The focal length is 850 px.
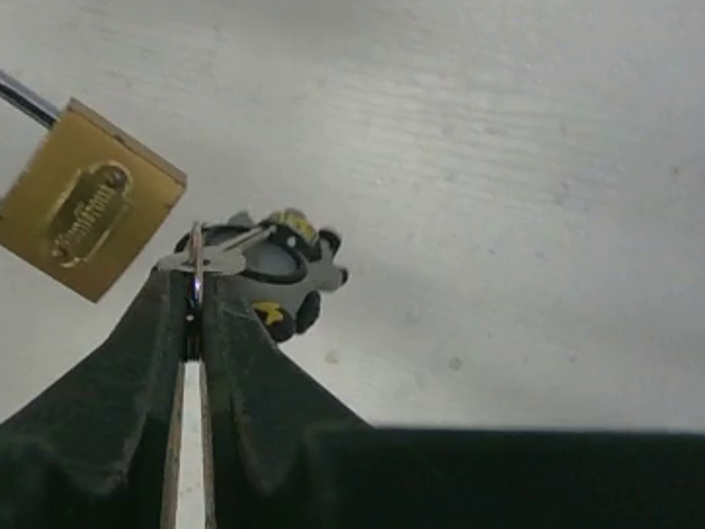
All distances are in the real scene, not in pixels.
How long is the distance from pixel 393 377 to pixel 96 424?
238mm

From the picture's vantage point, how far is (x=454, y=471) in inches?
1.37

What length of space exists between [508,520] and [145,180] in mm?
128

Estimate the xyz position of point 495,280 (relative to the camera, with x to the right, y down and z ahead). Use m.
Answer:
(0.048, 0.005, 0.306)

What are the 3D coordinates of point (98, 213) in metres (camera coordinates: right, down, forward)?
(-0.047, -0.009, 0.151)

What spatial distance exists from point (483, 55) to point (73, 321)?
0.627 feet

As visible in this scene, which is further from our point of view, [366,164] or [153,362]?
[366,164]

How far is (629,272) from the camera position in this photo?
0.30 meters

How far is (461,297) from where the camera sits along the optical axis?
308mm

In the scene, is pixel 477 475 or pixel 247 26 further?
pixel 247 26

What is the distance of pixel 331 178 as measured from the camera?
0.32 m

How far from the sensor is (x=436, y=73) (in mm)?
307

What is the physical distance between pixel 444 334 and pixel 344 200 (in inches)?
2.33

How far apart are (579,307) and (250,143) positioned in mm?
130

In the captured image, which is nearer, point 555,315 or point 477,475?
point 477,475

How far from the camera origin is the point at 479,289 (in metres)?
0.31

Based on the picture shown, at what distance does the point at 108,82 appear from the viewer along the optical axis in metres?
0.34

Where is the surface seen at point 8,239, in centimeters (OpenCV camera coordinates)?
(-6.3, -0.4, 14.9)

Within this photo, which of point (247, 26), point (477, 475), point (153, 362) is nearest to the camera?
point (477, 475)

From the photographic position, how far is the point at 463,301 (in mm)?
308

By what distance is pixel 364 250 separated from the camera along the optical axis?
12.38 inches

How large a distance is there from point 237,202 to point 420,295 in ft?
0.25

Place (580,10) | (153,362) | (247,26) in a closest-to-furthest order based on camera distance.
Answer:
(153,362) < (580,10) < (247,26)
